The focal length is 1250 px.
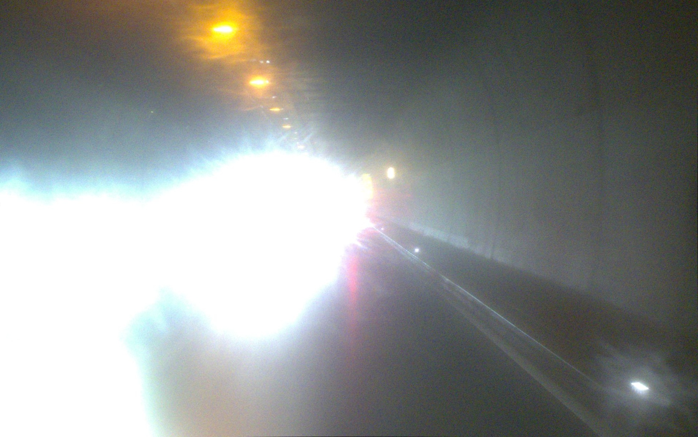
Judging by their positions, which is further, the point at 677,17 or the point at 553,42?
the point at 553,42

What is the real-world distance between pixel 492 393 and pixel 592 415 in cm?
131

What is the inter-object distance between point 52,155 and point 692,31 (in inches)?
298

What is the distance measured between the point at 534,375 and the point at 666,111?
385cm

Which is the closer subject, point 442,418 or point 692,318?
point 442,418

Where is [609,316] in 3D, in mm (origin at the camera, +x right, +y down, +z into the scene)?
(3057, 1185, 14511)

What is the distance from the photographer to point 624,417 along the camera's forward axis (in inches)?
335

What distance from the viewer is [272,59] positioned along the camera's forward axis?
101 feet

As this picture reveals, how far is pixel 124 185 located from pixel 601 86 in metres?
6.50

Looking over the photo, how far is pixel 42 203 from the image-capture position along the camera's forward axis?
15.0m

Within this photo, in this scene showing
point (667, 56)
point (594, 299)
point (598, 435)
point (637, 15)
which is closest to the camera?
point (598, 435)

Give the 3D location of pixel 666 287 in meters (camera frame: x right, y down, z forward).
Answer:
(3.45, 0.78, 13.44)

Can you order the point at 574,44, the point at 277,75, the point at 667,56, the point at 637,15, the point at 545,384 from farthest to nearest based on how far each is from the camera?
1. the point at 277,75
2. the point at 574,44
3. the point at 637,15
4. the point at 667,56
5. the point at 545,384

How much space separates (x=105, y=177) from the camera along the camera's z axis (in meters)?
15.2

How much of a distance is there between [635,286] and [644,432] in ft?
21.3

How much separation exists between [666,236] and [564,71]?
22.8 ft

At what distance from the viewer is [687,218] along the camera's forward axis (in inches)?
508

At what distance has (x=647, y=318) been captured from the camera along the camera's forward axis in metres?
13.7

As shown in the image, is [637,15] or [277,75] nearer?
[637,15]

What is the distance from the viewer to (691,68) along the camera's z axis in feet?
40.6

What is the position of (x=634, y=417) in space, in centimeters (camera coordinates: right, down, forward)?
(197, 138, 852)

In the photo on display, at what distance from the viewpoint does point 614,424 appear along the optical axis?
832 centimetres

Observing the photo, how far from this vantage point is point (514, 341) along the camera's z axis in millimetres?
13444
